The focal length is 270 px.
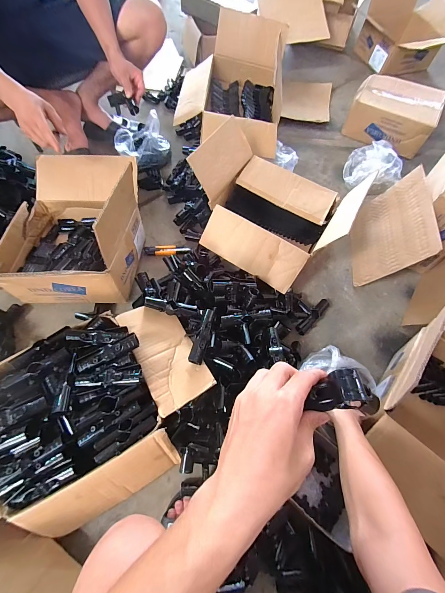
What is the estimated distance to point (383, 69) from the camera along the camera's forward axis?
1.443m

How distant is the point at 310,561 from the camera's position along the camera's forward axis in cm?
55.0

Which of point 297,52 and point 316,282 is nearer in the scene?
point 316,282

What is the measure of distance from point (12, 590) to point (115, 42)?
1.368 metres

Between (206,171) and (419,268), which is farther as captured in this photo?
(419,268)

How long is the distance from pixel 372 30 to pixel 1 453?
230.9 cm

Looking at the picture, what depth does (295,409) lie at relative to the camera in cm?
23.2

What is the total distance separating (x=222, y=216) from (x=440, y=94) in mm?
1221

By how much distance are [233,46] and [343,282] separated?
1.028 metres

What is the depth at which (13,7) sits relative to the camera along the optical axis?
2.735 ft

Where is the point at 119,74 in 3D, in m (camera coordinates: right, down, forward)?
(-0.327, -0.709, 0.857)

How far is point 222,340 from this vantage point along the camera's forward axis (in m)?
0.661

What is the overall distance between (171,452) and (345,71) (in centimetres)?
195.5

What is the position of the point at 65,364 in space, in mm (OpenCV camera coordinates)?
(-338, 146, 578)

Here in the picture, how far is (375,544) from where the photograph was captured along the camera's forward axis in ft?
1.073

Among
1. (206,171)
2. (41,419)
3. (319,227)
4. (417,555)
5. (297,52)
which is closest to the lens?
(417,555)

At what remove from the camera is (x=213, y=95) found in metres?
1.083

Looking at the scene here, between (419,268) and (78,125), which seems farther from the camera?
(78,125)

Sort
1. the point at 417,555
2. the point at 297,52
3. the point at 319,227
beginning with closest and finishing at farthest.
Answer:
1. the point at 417,555
2. the point at 319,227
3. the point at 297,52

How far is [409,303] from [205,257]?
675mm

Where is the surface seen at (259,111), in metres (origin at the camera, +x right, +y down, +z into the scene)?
(0.152, -0.760, 1.103)

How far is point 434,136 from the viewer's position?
1.312 m

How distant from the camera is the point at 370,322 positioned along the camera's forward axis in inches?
32.85
